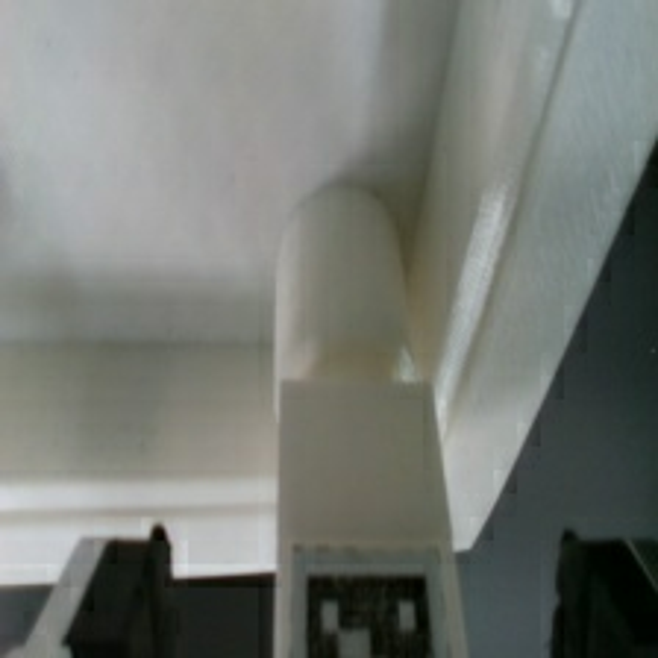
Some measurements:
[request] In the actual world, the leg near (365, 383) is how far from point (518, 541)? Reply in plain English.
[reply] The estimated distance from point (518, 541) to the leg near (365, 383) is 15.4 cm.
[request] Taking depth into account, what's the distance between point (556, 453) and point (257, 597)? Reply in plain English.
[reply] From point (556, 453) to point (257, 597) it is 13.7 cm.
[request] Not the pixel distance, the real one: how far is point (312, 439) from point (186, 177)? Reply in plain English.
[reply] distance from point (312, 439) to point (186, 177) is roughly 4.9 cm
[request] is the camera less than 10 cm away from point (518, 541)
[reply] no
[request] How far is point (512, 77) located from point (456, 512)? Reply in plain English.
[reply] distance from point (512, 77) to point (456, 512) is roughly 8.2 cm
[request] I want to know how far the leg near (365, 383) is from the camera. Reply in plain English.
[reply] Looking through the camera, the leg near (365, 383) is about 9.3 cm away.
